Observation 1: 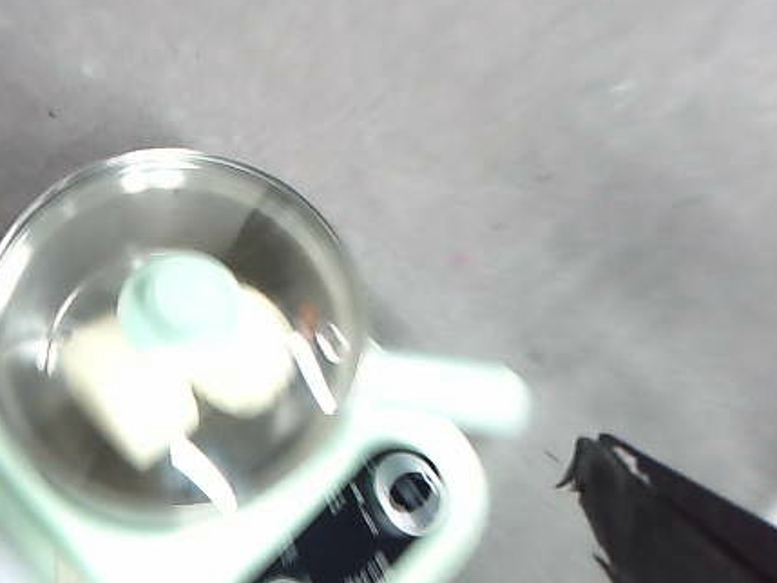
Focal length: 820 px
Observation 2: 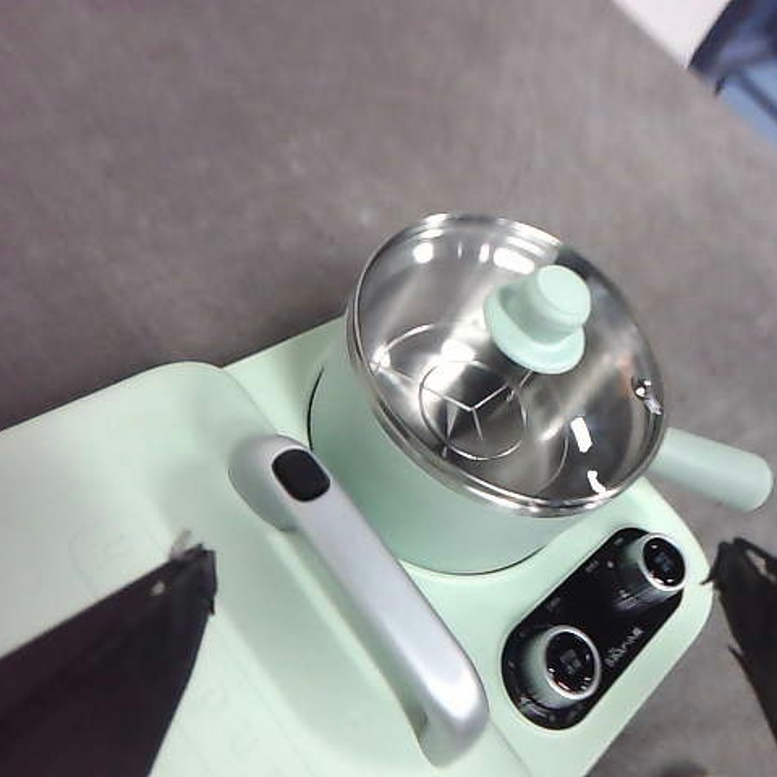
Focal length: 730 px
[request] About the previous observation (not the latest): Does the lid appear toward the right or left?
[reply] Left.
